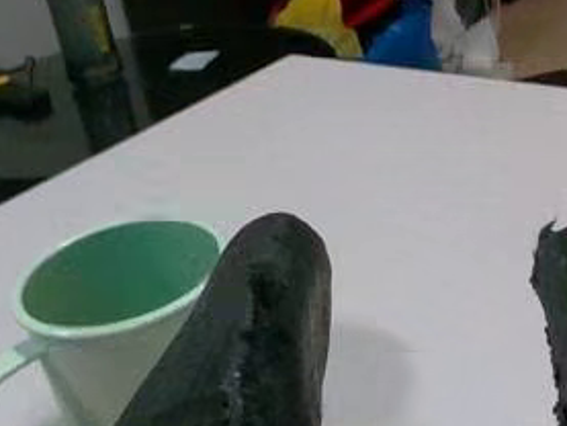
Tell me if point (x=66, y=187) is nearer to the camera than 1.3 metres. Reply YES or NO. YES
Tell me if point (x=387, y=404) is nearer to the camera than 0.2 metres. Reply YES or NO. NO
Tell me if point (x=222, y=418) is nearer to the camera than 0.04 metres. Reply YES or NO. NO
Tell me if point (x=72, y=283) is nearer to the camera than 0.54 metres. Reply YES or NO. YES
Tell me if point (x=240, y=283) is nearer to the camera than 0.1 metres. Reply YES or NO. YES
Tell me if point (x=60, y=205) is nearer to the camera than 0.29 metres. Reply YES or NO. NO
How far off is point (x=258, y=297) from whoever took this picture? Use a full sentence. From where the picture was taken, point (x=258, y=297) is about 0.076 metres away.
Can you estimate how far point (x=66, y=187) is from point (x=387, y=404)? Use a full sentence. The distance from point (x=387, y=404) to point (x=66, y=187) is 0.333 metres.
